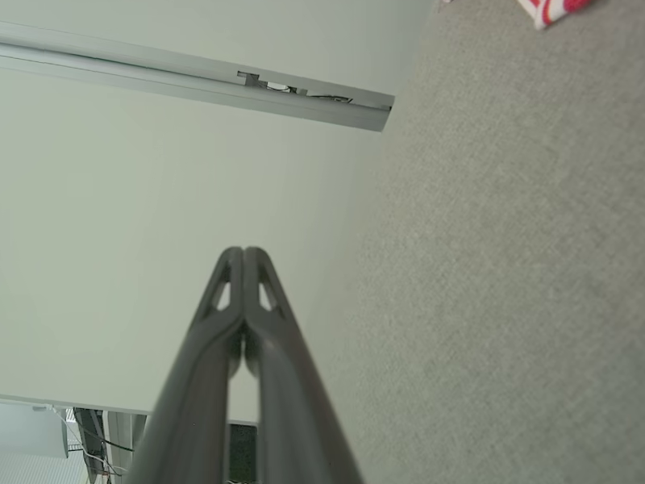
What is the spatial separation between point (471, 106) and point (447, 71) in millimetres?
53

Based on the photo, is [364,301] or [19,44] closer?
[364,301]

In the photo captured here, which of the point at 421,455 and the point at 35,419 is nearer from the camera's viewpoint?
the point at 421,455

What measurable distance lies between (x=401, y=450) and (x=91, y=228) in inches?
28.26

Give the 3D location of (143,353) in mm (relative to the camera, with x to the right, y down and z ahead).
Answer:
(-470, 297, 983)

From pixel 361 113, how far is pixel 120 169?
1.446 ft

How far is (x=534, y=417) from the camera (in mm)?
178

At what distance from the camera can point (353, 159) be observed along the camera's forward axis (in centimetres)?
73.4

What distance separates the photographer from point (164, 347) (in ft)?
3.199

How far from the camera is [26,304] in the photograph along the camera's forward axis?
32.51 inches

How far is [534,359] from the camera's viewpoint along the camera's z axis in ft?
0.594

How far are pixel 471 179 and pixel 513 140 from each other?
0.108ft

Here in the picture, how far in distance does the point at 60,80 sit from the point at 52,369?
2.657 feet

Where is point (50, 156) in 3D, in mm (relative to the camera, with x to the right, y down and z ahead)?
(-487, -155, 631)

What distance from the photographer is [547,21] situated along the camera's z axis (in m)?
0.195

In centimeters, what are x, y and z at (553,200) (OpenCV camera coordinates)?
(9.6, -1.8, 18.4)

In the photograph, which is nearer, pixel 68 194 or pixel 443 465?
pixel 443 465

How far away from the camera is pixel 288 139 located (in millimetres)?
689

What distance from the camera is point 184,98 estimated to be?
24.21 inches

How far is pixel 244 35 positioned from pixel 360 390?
51.8 centimetres

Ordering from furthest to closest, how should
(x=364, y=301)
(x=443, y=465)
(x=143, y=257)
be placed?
1. (x=143, y=257)
2. (x=364, y=301)
3. (x=443, y=465)

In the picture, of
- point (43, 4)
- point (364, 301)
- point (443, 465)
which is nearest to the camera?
point (443, 465)

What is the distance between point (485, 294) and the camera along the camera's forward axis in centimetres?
21.4
